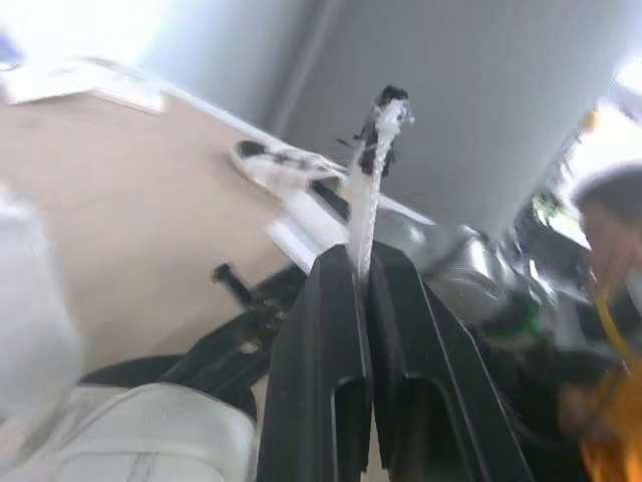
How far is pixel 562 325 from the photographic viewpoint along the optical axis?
1.019 ft

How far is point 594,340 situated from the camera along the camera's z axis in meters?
0.306

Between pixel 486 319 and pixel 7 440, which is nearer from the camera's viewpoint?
pixel 7 440

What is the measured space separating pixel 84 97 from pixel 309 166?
319mm

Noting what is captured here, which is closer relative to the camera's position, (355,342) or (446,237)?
(355,342)

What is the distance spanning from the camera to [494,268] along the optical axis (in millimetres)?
285

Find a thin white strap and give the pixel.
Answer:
(368,192)

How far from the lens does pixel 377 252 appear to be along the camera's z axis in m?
0.078

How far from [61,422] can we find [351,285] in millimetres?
149

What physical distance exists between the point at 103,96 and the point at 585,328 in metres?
0.602

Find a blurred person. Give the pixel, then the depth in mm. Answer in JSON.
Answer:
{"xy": [602, 302], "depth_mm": 308}

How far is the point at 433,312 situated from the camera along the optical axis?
0.066 metres

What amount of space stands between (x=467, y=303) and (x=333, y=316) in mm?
239

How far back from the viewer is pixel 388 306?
0.066 m

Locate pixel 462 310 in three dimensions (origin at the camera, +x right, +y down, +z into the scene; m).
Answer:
(0.100, 0.051, 0.282)

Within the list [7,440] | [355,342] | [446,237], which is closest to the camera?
[355,342]

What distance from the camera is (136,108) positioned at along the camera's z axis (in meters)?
0.567

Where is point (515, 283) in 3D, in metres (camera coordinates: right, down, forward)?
(0.145, 0.034, 0.297)

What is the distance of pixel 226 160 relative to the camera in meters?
0.575
